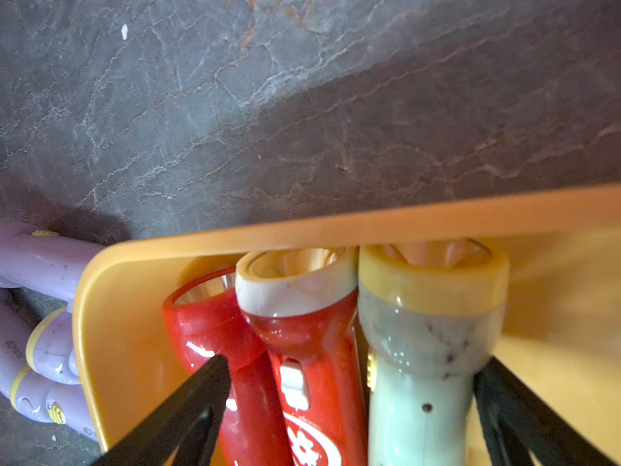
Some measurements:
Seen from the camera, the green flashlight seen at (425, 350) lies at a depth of 7.2 centimeters.
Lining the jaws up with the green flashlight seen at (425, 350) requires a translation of 2.1 centimeters to the right and 2.6 centimeters up.
